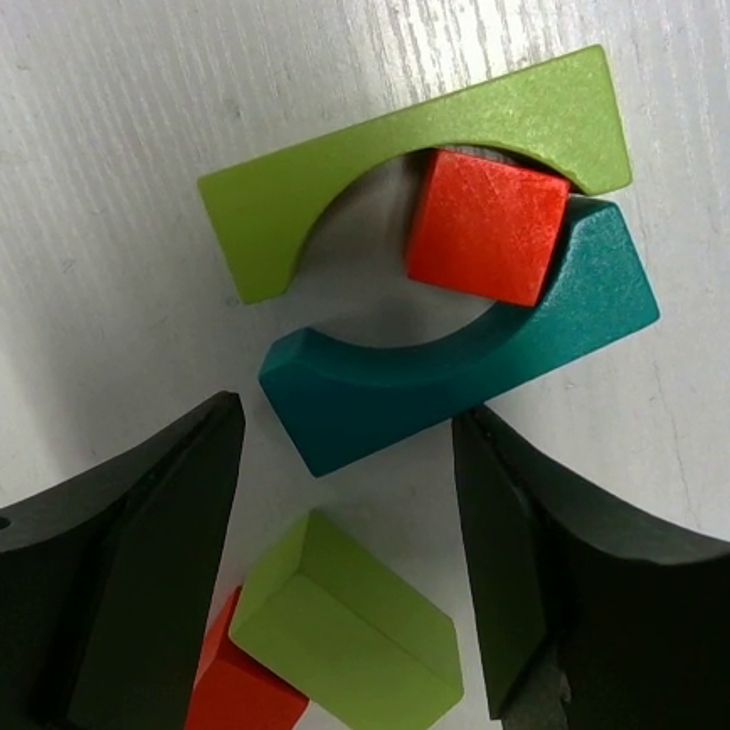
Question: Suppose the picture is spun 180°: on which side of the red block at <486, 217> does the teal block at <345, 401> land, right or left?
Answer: right

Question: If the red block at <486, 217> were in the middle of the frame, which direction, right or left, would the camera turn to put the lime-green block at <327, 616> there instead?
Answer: left

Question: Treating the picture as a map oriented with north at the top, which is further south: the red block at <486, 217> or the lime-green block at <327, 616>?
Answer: the lime-green block

